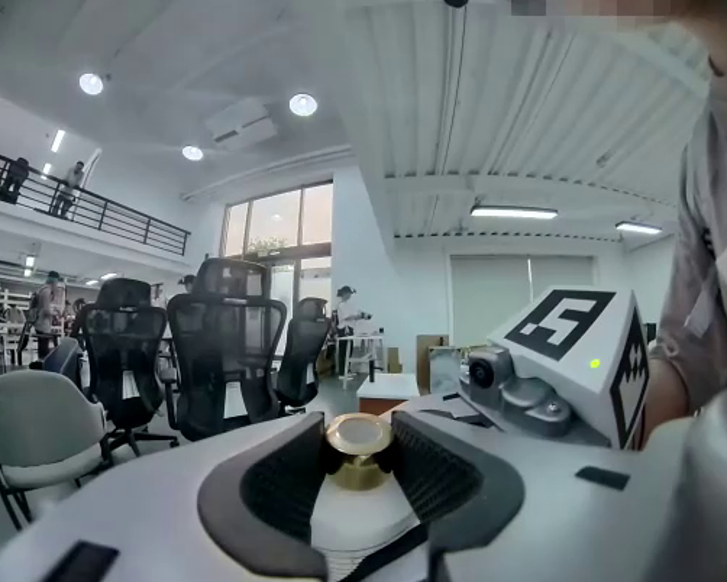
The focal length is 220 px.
In terms of distance from the camera, does the point at (206, 242) exceed the point at (477, 268)?
Answer: yes
Is the point at (390, 339) at a shallower depth than the gold cap at pixel (359, 439)?
Answer: no
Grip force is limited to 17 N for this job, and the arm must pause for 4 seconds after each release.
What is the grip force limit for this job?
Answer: 17 N
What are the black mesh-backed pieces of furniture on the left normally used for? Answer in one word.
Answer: Sitting
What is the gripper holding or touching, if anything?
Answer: The gripper is holding a round, shiny gold object between its black jaws.
distance the point at (409, 390) and the gold cap at pixel (359, 439)
Round it. Say it as you would aloud.
Answer: one hundred fifty centimetres
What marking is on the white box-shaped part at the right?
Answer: It has black-and-white square marker patterns on its faces.
Camera distance of the point at (356, 277)? Round it. Say it as you would aloud.
Answer: four hundred thirty-nine centimetres
